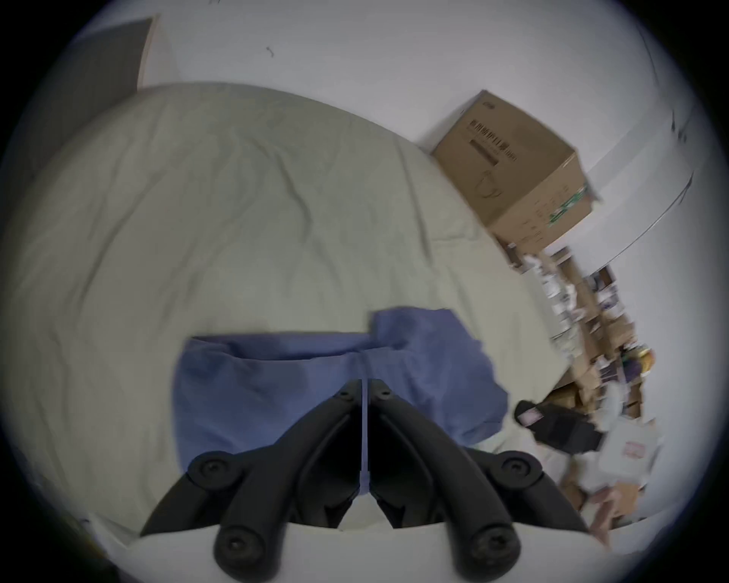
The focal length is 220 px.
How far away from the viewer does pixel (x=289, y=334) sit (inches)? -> Roughly 8.0in from the viewpoint.
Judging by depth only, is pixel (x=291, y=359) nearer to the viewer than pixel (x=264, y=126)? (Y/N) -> Y.
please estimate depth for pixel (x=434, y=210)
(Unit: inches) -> The depth is 20.8in.
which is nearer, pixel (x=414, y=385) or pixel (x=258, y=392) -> Going with pixel (x=258, y=392).
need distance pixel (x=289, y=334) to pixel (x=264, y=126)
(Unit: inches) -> Around 20.2in.
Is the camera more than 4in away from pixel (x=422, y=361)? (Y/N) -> Y.
